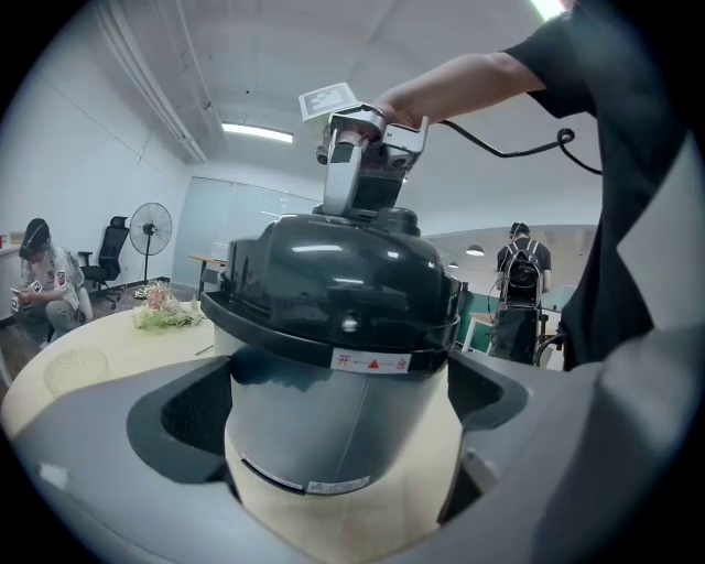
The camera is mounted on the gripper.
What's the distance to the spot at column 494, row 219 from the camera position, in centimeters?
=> 238.9 cm.
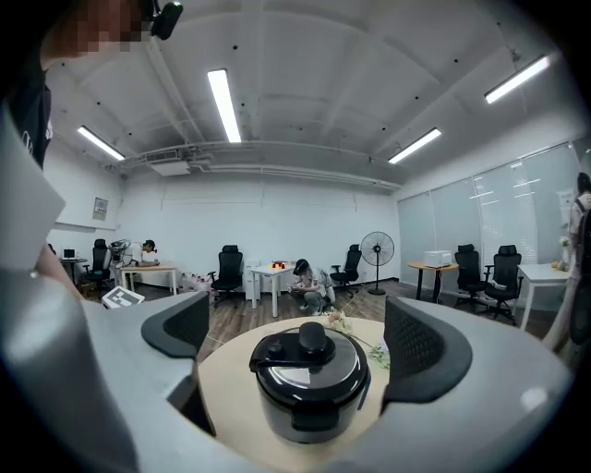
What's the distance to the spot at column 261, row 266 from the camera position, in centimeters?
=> 273.6 cm.
